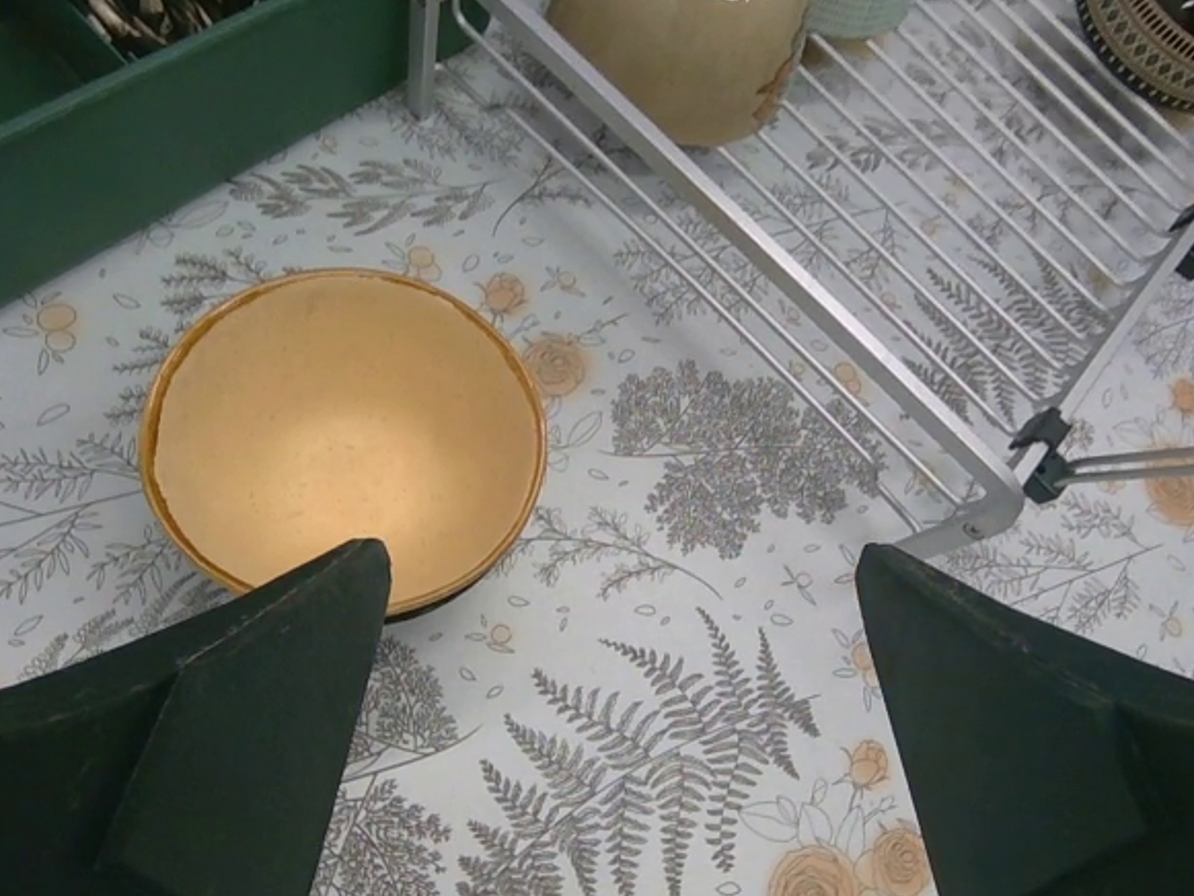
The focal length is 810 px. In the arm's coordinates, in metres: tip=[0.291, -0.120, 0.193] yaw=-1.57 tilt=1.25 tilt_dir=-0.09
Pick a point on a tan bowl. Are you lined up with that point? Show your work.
Tan bowl: pixel (342, 405)
Going straight down, the gripper lands at: (499, 663)
Offset right in the image: about -0.066 m
Offset up in the image: about 0.081 m
Image right, in the arm's axes = (cos(yaw), sin(yaw)) = (cos(-1.57), sin(-1.57)) = (0.001, -1.000)
Image up, in the arm's axes = (-sin(yaw), cos(yaw)) = (1.000, 0.001)
Move = offset right * image right + offset up * image up = -0.066 * (0.001, -1.000) + 0.081 * (1.000, 0.001) = (0.081, 0.066) m
Target = tip + move = (0.291, -0.120) + (0.081, 0.066) = (0.372, -0.054) m
Distance to move = sqrt(0.081^2 + 0.066^2) = 0.104 m
Lined up (within 0.02 m)? 0.104 >= 0.02, so no
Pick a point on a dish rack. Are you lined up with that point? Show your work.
Dish rack: pixel (981, 307)
Going straight down, the gripper lands at: (499, 663)
Offset right in the image: about 0.238 m
Offset up in the image: about 0.190 m
Image right, in the arm's axes = (cos(yaw), sin(yaw)) = (cos(-1.57), sin(-1.57)) = (0.001, -1.000)
Image up, in the arm's axes = (-sin(yaw), cos(yaw)) = (1.000, 0.001)
Move = offset right * image right + offset up * image up = 0.238 * (0.001, -1.000) + 0.190 * (1.000, 0.001) = (0.190, -0.238) m
Target = tip + move = (0.291, -0.120) + (0.190, -0.238) = (0.481, -0.358) m
Distance to move = sqrt(0.190^2 + (-0.238)^2) = 0.305 m
Lined up (within 0.02 m)? 0.305 >= 0.02, so no
